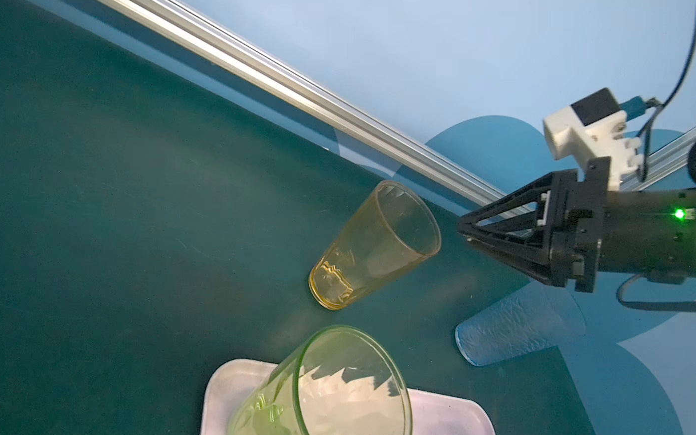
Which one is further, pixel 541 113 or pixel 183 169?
pixel 541 113

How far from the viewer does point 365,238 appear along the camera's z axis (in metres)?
0.311

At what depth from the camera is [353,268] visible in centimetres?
33.0

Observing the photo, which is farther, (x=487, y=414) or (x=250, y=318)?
(x=487, y=414)

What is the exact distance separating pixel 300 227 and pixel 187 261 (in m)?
0.154

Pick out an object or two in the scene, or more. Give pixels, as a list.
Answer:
- tall green glass (322, 413)

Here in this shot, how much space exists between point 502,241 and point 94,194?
35.3 cm

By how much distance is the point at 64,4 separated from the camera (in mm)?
369

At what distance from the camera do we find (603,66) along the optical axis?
55.6 centimetres

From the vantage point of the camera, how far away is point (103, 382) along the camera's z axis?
0.210m

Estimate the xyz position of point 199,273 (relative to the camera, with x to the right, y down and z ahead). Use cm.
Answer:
(-14.3, 5.1, 30.2)

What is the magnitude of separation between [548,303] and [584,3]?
35.2 centimetres

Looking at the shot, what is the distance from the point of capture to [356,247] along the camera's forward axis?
319 millimetres

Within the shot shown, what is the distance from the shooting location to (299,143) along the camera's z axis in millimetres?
517

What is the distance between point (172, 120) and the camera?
0.385 meters

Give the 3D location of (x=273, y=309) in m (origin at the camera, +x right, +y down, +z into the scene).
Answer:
(-0.078, 0.091, 0.332)

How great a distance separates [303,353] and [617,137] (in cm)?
28.6

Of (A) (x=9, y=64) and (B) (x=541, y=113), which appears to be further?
(B) (x=541, y=113)
